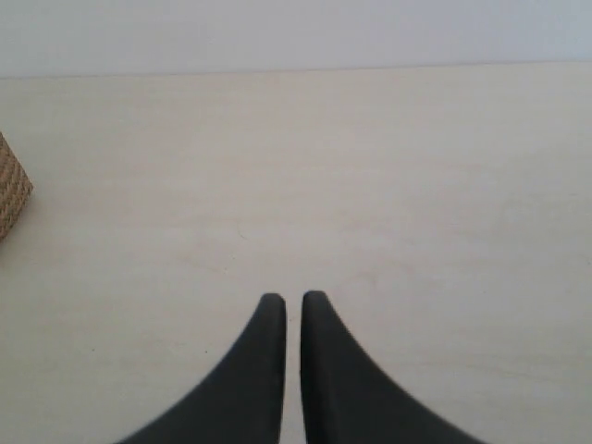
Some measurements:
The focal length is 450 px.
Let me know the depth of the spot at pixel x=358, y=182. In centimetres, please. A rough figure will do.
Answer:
About 44 centimeters.
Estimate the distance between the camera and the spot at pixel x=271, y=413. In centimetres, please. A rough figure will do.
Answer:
About 7 centimeters.
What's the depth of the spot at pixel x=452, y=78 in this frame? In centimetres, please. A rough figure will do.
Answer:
About 60 centimeters.
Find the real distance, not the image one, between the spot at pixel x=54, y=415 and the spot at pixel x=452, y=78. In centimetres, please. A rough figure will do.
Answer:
About 56 centimeters.
